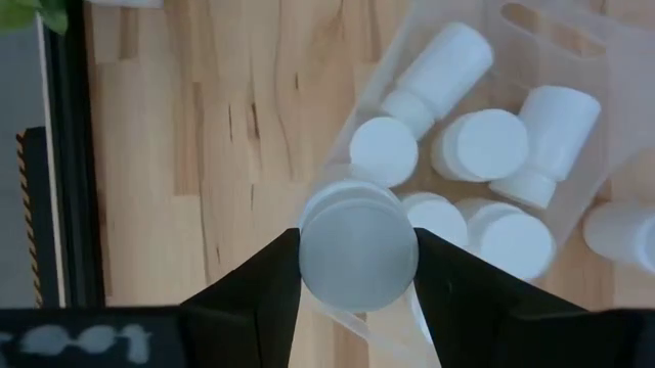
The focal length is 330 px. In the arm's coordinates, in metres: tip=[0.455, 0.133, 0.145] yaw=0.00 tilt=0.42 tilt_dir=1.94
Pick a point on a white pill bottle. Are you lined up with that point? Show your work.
White pill bottle: at (357, 255)
Spot straight below the gripper: (360, 245)
Offset right in the image ≈ 0.000 m
Offset up in the image ≈ -0.001 m
Image right, in the arm's axes = (cos(yaw), sin(yaw)) = (cos(0.00), sin(0.00)) = (1.000, 0.000)
Image up, in the arm's axes = (-sin(yaw), cos(yaw)) = (0.000, 1.000)
Move = offset right · image right + offset up · image up = 0.000 · (1.000, 0.000) + (-0.001) · (0.000, 1.000) = (0.000, -0.001) m
New position = tip + move = (0.455, 0.133) + (0.000, -0.001) = (0.455, 0.132) m
Length of the move = √(0.000² + (-0.001)²) = 0.001 m
Lined up (within 0.02 m)? 0.001 < 0.02, so yes
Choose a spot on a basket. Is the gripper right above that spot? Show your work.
Basket: at (497, 24)
Spot straight below the gripper: (360, 245)
Offset right in the image ≈ 0.089 m
Offset up in the image ≈ 0.141 m
Image right, in the arm's axes = (cos(yaw), sin(yaw)) = (cos(0.00), sin(0.00)) = (1.000, 0.000)
Image up, in the arm's axes = (-sin(yaw), cos(yaw)) = (0.000, 1.000)
Move = offset right · image right + offset up · image up = 0.089 · (1.000, 0.000) + 0.141 · (0.000, 1.000) = (0.089, 0.141) m
New position = tip + move = (0.455, 0.133) + (0.089, 0.141) = (0.544, 0.274) m
Length of the move = √(0.089² + 0.141²) = 0.167 m
Lined up (within 0.02 m)? 0.167 ≥ 0.02, so no
